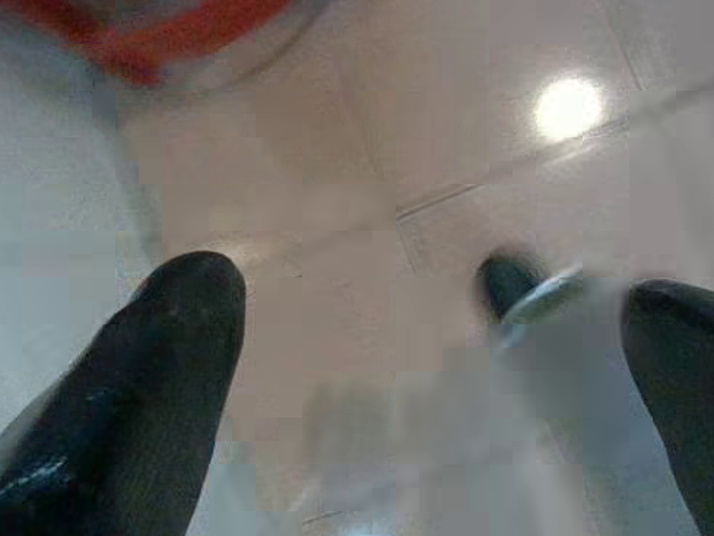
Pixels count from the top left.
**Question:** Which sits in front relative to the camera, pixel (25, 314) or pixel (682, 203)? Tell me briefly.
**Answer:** pixel (25, 314)

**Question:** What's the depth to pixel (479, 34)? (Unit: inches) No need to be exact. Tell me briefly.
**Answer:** That's 25 in.

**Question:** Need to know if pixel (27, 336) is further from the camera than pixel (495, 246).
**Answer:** nope

